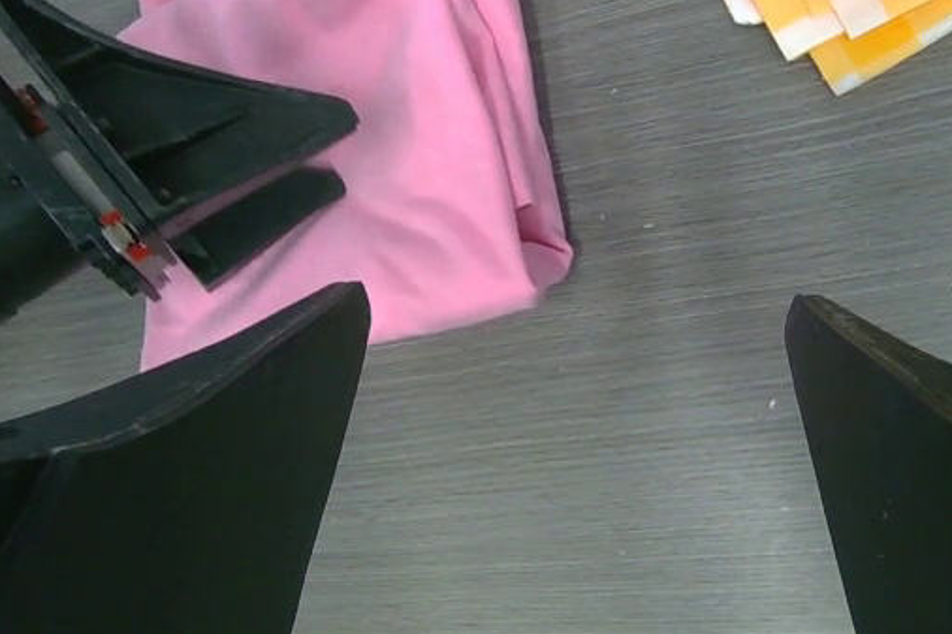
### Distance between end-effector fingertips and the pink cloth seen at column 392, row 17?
around 9.1 inches

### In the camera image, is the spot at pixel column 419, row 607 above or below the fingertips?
below

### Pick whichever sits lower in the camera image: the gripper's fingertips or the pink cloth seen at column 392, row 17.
the gripper's fingertips

